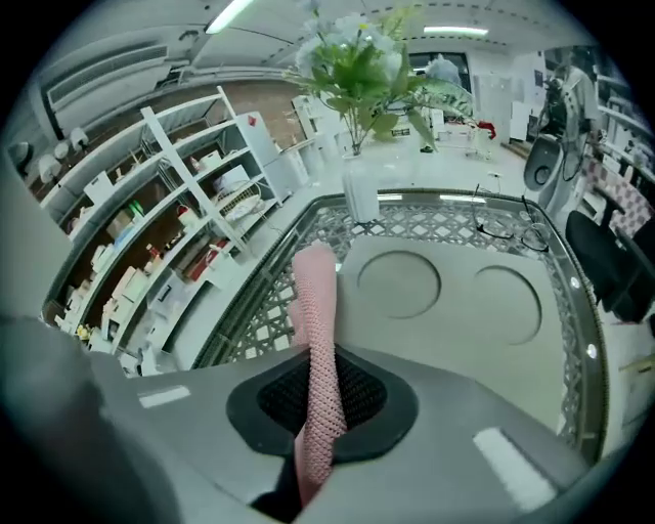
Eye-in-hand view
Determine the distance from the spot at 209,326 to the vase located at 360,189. roughly 167.3 cm
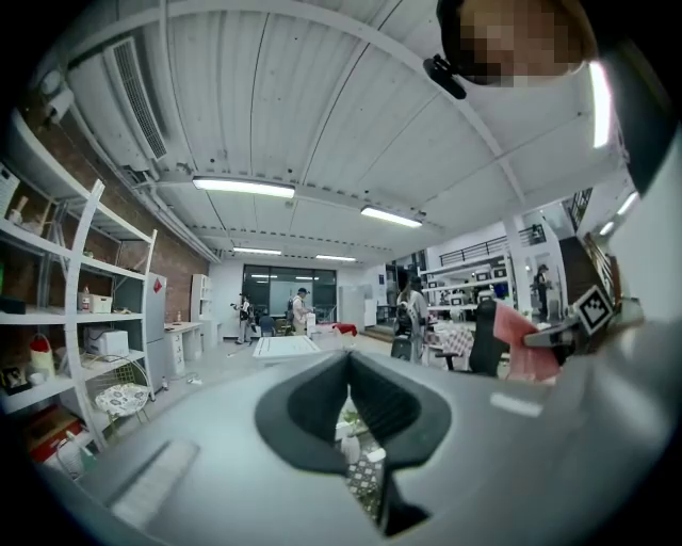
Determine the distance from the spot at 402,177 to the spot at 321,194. roughly 119.4 cm
